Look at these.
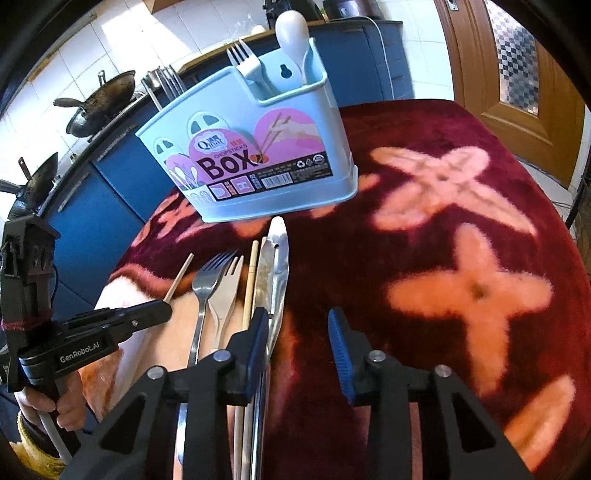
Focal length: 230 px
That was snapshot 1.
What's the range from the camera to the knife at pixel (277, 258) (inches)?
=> 6 inches
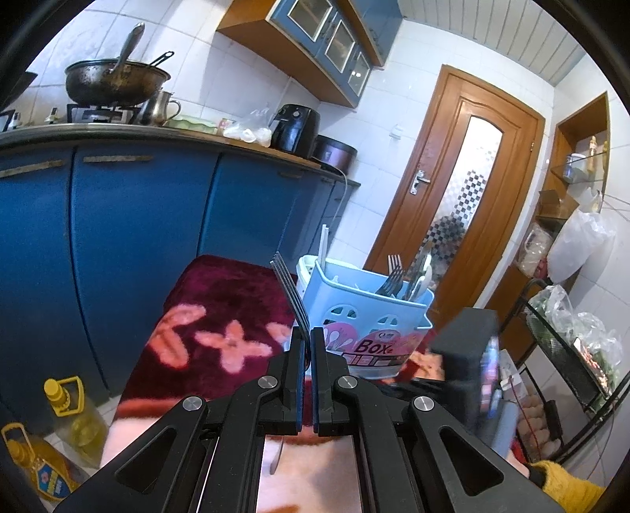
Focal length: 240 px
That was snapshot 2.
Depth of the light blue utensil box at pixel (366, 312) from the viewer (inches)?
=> 11 inches
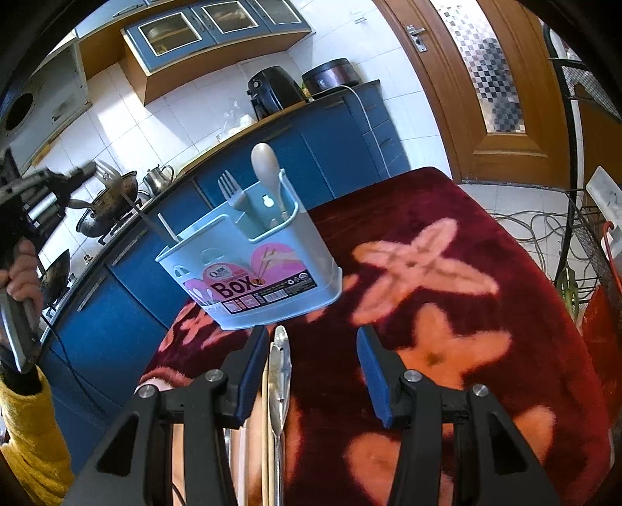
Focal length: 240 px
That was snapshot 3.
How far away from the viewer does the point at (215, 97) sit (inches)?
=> 40 inches
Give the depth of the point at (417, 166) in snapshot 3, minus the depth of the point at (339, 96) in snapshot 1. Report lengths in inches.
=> 24 inches
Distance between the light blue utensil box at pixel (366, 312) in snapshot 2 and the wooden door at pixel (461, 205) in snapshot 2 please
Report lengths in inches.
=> 59 inches
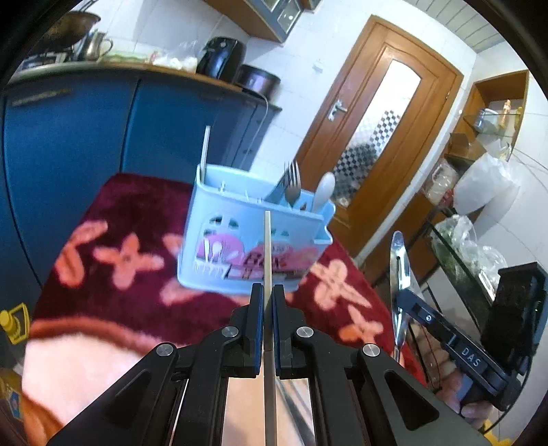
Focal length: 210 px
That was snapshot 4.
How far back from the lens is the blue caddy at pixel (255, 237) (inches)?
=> 9 inches
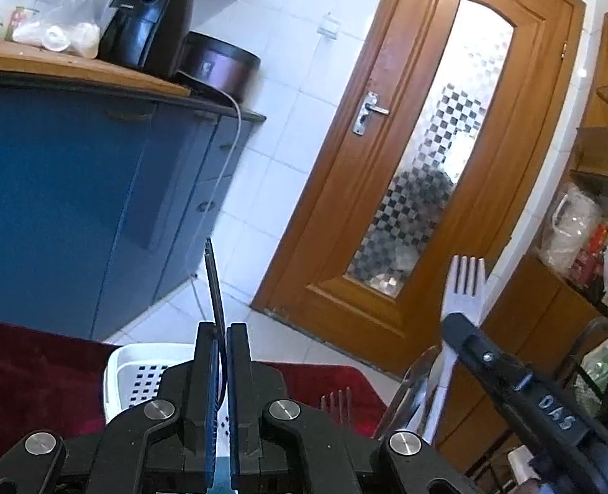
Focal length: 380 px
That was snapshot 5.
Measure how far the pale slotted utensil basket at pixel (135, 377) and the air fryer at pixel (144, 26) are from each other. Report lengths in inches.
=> 37 inches
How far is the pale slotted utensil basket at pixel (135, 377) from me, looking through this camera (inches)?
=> 11 inches
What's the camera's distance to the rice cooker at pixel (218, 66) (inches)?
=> 47 inches
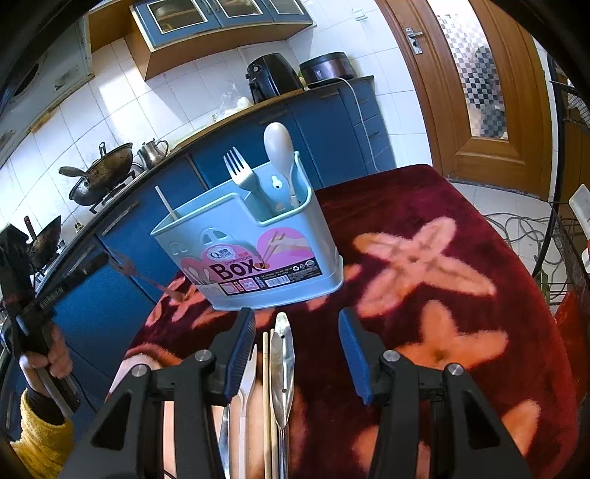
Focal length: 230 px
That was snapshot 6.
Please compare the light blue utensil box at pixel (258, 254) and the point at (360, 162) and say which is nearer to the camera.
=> The light blue utensil box at pixel (258, 254)
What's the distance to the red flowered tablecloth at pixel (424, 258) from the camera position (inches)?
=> 8 inches
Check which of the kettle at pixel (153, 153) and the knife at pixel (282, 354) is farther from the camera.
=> The kettle
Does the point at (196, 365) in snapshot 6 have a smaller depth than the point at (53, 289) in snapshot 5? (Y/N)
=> Y
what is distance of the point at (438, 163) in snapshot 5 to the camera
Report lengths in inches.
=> 57 inches
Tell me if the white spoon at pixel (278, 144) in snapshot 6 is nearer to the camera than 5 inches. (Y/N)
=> N
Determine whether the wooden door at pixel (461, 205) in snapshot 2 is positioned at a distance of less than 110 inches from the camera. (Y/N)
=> Y
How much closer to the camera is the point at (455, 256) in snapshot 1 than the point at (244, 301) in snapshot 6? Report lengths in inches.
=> 6 inches
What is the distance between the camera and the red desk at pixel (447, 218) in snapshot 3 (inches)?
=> 10 inches
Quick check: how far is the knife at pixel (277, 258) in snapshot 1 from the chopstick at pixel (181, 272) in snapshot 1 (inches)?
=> 4 inches
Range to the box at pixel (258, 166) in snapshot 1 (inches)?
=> 7 inches
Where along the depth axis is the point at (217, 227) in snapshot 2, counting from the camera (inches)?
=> 27 inches
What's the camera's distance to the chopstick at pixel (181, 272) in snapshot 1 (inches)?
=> 8 inches
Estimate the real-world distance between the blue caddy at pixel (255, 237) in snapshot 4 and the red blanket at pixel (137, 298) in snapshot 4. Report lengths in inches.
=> 6 inches
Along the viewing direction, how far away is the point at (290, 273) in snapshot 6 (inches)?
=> 9 inches
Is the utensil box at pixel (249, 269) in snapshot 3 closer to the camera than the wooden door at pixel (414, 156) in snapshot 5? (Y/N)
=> Y
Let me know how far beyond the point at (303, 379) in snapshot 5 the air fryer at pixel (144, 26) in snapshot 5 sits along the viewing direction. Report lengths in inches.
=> 14 inches
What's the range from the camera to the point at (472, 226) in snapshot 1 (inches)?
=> 5 inches
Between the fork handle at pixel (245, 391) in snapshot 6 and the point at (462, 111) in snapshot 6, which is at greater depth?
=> The point at (462, 111) in snapshot 6
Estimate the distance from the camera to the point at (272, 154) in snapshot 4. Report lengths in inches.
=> 63 inches
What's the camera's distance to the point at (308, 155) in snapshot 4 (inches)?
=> 59 inches
